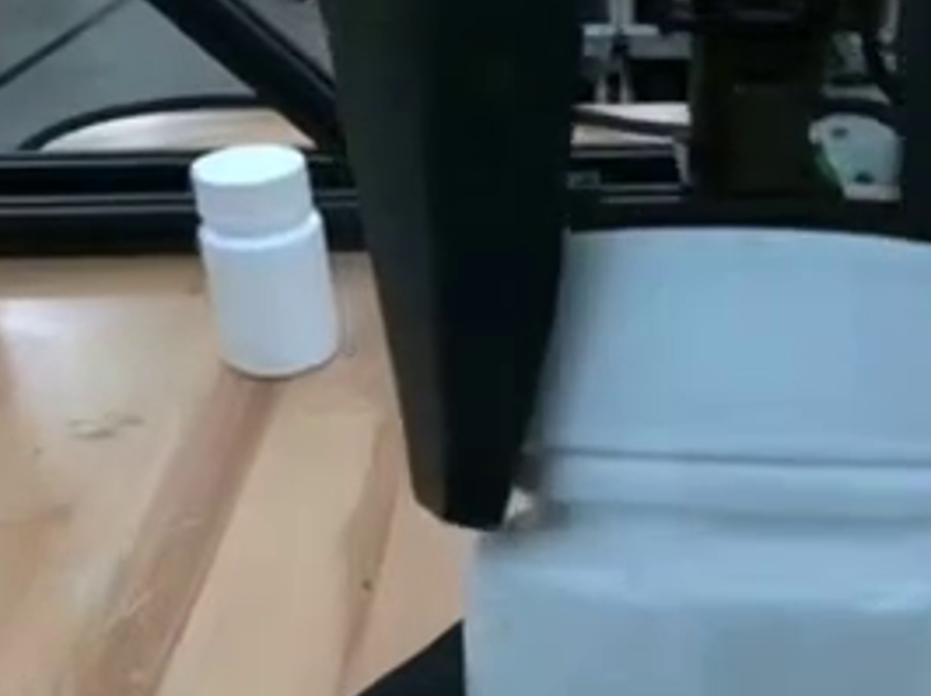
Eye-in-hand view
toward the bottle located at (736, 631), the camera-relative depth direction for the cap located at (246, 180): closer
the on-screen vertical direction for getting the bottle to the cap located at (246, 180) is up
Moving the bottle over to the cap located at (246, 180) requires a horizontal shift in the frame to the left.
